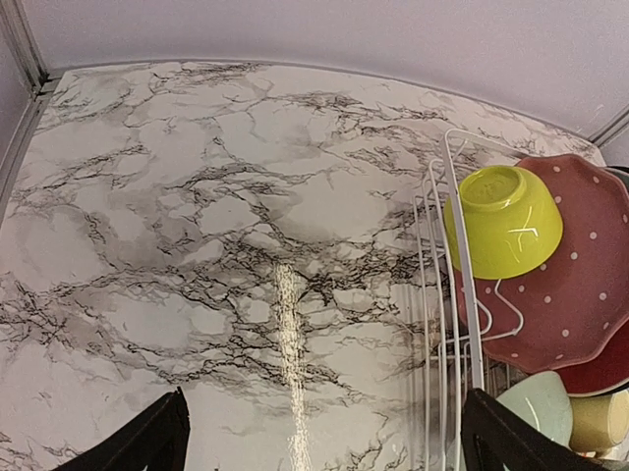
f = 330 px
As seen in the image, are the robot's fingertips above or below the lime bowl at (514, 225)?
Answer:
Below
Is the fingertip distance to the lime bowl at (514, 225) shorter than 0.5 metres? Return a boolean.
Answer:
True
